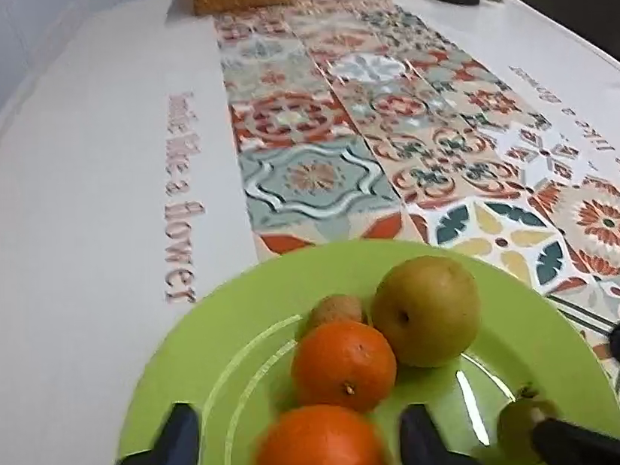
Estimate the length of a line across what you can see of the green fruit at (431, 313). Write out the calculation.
True span ≈ 4.5 cm
Edge pixels: (398, 265), (459, 353)
Apparent span = √((459 − 398)² + (353 − 265)²) = 107 px
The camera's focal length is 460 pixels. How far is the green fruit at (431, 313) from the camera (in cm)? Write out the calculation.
Distance from the camera = focal length × true span ÷ apparent span = 460 × 4.5 ÷ 107 = 19.3 cm
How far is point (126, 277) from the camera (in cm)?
26.3
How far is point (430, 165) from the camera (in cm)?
32.1
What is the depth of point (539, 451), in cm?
12.1
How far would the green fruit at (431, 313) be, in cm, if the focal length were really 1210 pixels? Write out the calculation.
Distance from the camera = focal length × true span ÷ apparent span = 1210 × 4.5 ÷ 107 = 50.9 cm
